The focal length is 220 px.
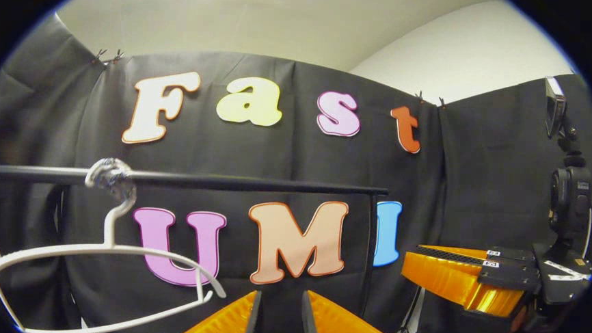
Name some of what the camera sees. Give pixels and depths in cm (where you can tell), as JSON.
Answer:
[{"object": "black rail", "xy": [258, 182], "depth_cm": 25.2}, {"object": "bare white hanger", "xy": [106, 266]}]

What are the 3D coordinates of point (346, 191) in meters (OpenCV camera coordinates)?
(0.086, 0.046, 0.364)

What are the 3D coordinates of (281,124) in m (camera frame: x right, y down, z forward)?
(-0.049, -0.165, 0.741)

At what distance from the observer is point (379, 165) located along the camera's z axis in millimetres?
828

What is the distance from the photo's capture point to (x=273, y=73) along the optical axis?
0.782 meters

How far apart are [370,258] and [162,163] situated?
0.643 m

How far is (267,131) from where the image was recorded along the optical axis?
720 millimetres

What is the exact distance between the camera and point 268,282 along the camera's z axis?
0.594 m

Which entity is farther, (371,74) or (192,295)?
(371,74)

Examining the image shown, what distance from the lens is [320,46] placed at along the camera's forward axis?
1704 mm

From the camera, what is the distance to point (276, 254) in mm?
619

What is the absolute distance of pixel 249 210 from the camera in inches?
25.18

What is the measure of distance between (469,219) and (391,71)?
1404 millimetres

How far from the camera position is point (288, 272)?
62.6 centimetres

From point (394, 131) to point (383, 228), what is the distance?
0.474m

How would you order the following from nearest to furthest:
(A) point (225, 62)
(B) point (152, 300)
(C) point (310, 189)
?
(C) point (310, 189) → (B) point (152, 300) → (A) point (225, 62)

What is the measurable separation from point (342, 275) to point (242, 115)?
0.729 m

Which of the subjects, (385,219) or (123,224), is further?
(385,219)
